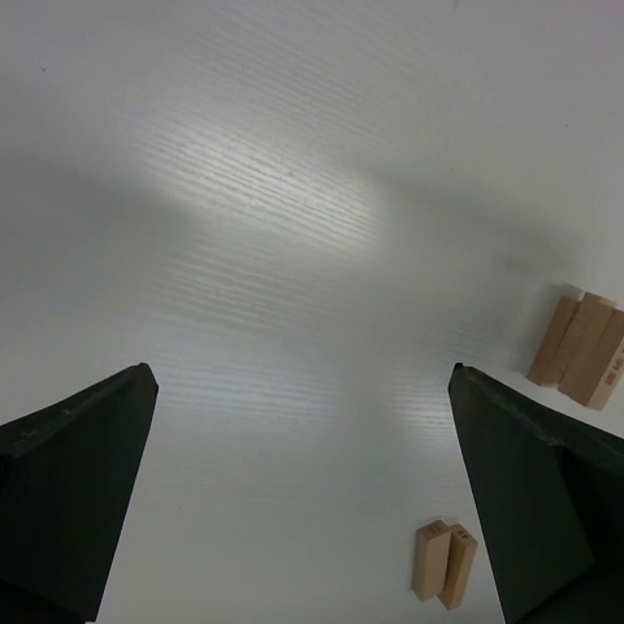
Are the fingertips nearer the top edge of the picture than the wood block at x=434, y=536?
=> Yes.
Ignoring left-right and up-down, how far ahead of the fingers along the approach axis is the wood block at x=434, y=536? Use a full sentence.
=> The approach depth from the fingertips to the wood block at x=434, y=536 is about 47 mm.
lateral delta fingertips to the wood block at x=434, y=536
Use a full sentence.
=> To be in line with the wood block at x=434, y=536, the fingertips should slide 101 mm to the right.
